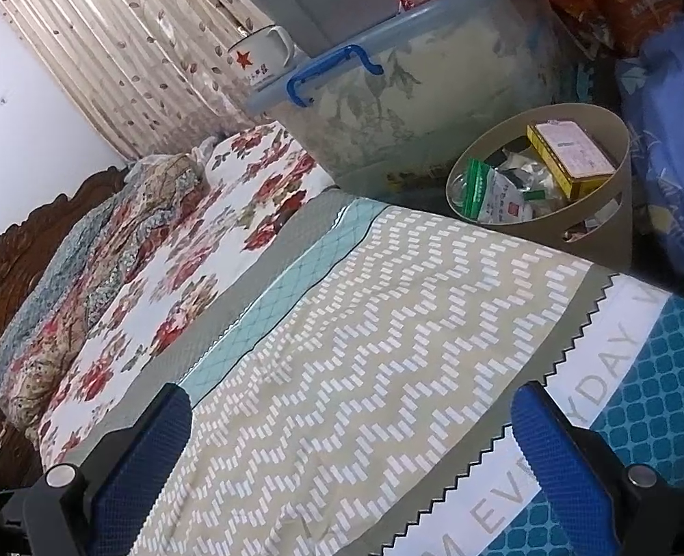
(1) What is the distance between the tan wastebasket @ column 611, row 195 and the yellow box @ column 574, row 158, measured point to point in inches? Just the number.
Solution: 2.1
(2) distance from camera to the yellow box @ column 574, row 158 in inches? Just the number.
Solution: 13.8
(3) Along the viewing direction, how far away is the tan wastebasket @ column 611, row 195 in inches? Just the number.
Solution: 12.8
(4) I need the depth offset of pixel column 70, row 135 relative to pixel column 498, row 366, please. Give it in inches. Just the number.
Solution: 73.6
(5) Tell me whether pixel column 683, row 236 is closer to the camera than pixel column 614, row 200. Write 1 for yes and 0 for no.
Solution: 0
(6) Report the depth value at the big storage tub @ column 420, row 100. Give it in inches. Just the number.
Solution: 20.6
